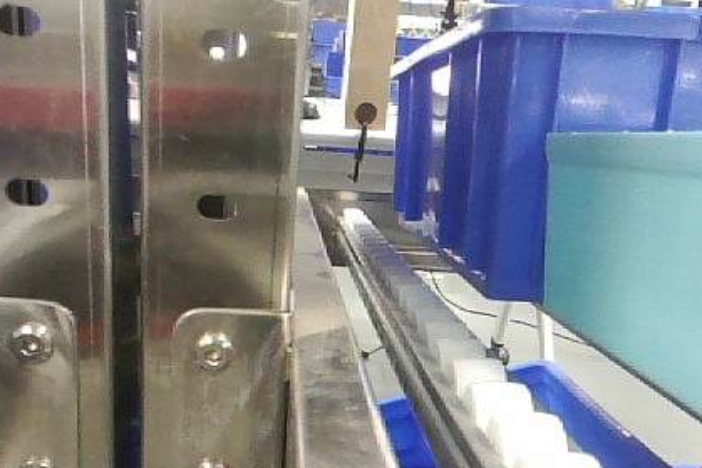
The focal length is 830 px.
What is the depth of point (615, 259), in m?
0.412
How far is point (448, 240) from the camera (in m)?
0.667
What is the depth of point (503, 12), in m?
0.486
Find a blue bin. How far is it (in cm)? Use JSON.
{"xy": [533, 69], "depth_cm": 48.6}
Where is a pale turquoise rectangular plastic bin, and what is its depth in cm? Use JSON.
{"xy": [686, 235], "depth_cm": 33.0}
